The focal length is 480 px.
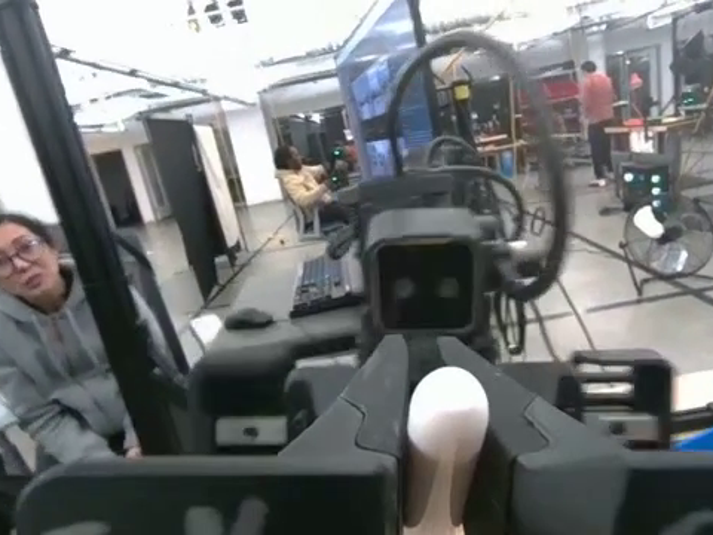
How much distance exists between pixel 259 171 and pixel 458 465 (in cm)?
502.5

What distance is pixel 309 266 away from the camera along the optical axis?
1.404 metres

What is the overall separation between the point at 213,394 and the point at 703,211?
12.408 feet

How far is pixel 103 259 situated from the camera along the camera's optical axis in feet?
1.642

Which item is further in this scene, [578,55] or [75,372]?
[578,55]

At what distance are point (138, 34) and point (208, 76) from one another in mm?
680

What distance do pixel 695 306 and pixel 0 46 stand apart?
3.211 metres

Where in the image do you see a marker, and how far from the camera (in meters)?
(440, 431), 0.069 meters

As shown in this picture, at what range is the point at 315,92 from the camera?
15.598ft

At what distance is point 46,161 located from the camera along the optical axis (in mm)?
470

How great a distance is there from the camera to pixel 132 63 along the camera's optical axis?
4518 mm

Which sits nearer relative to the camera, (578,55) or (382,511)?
(382,511)

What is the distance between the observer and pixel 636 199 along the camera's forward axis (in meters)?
3.830

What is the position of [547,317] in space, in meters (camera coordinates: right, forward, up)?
(1.177, 2.923, -0.306)

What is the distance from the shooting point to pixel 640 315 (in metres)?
2.695

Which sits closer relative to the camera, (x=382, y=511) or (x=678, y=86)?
(x=382, y=511)

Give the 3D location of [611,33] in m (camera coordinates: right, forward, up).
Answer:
(2.362, 4.353, 2.169)

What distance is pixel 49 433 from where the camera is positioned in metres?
1.177
